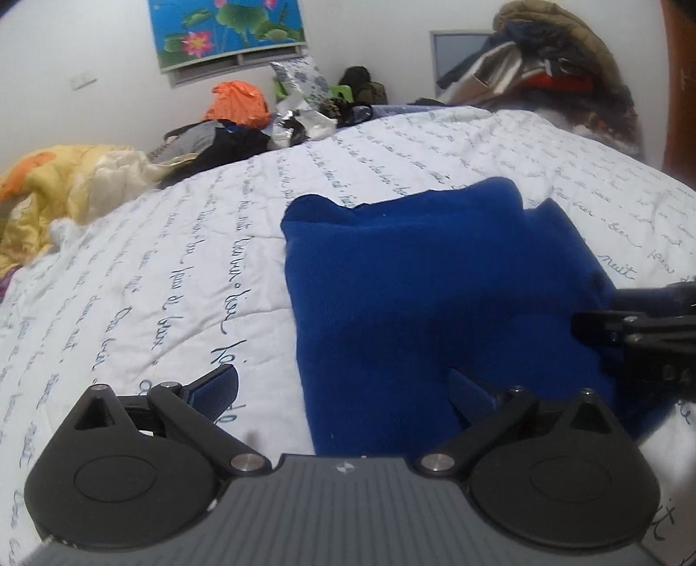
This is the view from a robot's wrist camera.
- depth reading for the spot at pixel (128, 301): 0.29 metres.
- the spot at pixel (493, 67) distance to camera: 1.23 metres.
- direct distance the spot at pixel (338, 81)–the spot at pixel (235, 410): 2.92 metres.
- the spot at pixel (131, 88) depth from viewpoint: 1.46 metres.
